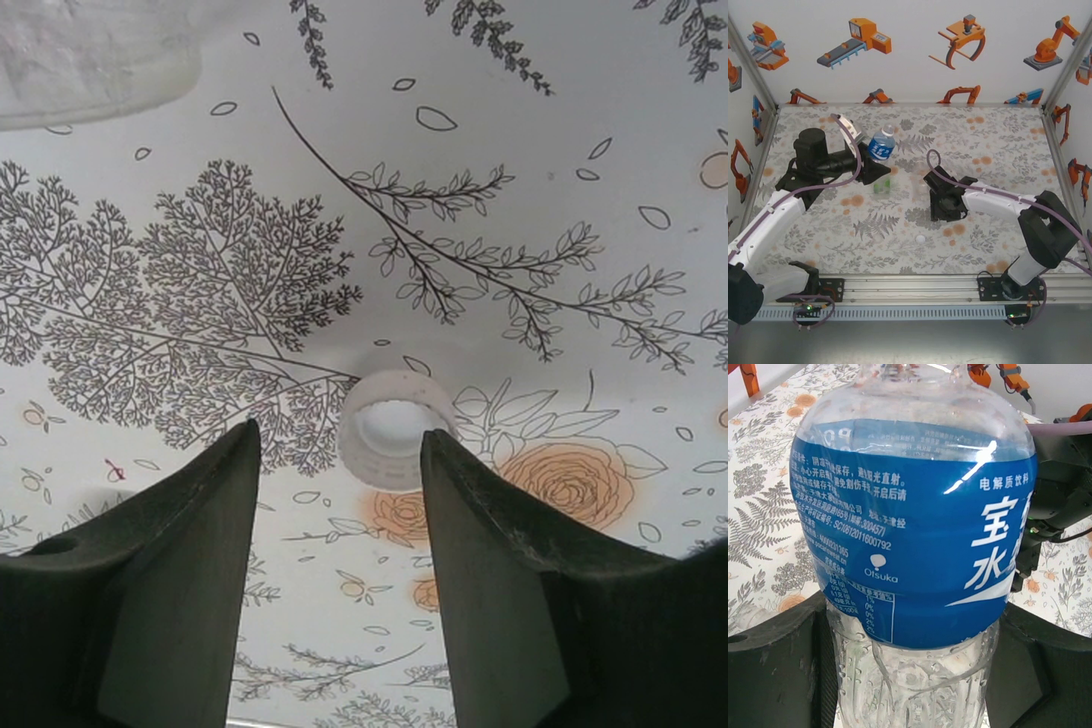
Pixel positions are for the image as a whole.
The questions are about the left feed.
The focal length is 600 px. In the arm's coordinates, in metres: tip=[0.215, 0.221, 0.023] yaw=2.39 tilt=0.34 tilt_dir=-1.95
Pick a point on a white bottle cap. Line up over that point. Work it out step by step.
White bottle cap: pixel (396, 425)
Going straight down, the gripper lands at: (342, 419)
Error right in the picture ≈ 0.014 m
Error up in the picture ≈ 0.001 m
Picture right, in the arm's axes = (cos(yaw), sin(yaw)) = (cos(2.39), sin(2.39)) = (-0.731, 0.683)
Picture up, in the arm's axes = (-sin(yaw), cos(yaw)) = (-0.683, -0.731)
Move = error right * picture right + error up * picture up = 0.014 * (-0.731, 0.683) + 0.001 * (-0.683, -0.731) = (-0.011, 0.009) m
Goal = tip + move = (0.215, 0.221) + (-0.011, 0.009) = (0.204, 0.230) m
Length of the move = sqrt((-0.011)^2 + 0.009^2) = 0.014 m
Lined up to begin with (within 0.02 m)? 0.014 < 0.02, so yes
